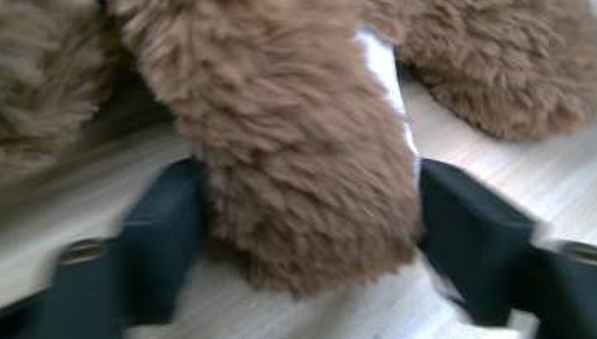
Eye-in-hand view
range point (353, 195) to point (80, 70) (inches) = 3.0
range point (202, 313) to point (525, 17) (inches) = 6.1
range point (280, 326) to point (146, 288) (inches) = 2.1
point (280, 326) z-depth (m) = 0.107
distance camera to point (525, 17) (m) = 0.138
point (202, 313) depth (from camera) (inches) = 4.1
